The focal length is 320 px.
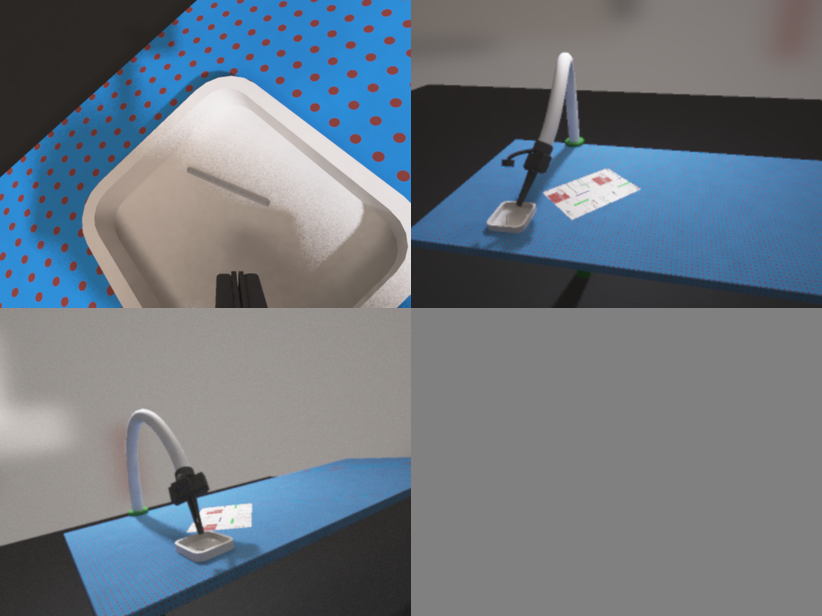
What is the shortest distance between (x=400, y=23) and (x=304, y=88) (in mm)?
63

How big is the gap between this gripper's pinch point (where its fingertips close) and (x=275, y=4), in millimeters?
177

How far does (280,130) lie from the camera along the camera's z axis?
16.7cm

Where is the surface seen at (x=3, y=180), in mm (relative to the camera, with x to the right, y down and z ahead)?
(-150, 20, 235)

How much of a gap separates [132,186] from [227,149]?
0.060 metres

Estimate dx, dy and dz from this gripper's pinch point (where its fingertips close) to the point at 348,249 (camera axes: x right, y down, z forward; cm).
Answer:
(5.2, -0.9, 1.9)

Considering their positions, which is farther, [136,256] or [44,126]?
[44,126]

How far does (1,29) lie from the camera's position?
1.923 meters

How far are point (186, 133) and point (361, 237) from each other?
0.105m

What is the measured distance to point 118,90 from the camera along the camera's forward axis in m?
0.229

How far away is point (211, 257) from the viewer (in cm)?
16.1

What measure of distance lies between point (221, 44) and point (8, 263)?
0.201 m

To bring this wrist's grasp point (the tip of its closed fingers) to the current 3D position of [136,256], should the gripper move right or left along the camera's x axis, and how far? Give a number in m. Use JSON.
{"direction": "left", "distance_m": 0.050}

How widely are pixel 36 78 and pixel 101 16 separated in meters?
0.463

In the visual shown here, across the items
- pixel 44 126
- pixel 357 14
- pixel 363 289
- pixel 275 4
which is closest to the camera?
pixel 363 289

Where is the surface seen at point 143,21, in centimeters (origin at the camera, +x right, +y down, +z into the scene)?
(-30.2, -64.0, 153.0)

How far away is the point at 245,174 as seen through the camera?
6.75 inches

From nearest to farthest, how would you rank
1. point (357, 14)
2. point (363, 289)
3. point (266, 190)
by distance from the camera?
point (363, 289) < point (266, 190) < point (357, 14)

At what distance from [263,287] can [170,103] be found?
0.410 feet

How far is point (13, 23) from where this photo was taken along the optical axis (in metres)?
1.904

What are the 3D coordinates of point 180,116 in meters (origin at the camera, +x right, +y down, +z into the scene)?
(-0.014, -0.021, 0.176)

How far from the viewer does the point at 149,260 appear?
17.2 cm

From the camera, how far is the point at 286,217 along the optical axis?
0.156 meters

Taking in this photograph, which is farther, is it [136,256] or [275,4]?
[275,4]

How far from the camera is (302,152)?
165 mm
